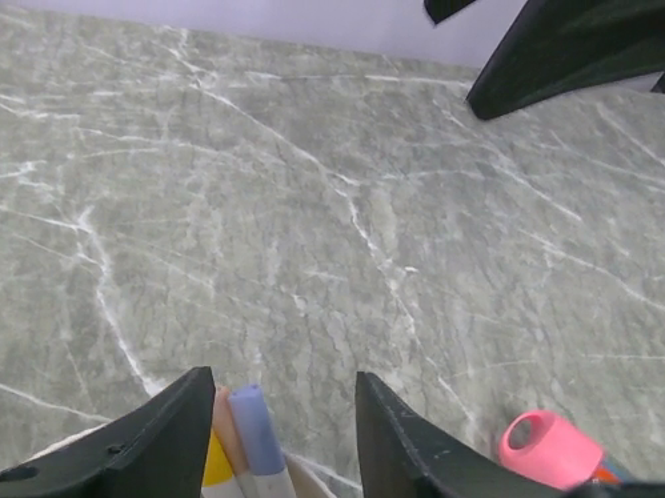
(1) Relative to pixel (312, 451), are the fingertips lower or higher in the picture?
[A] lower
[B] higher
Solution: B
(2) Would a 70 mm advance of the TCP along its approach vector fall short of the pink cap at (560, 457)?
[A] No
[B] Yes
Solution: A
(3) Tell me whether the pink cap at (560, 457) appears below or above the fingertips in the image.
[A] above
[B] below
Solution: B
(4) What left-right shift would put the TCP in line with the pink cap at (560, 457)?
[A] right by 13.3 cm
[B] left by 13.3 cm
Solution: A
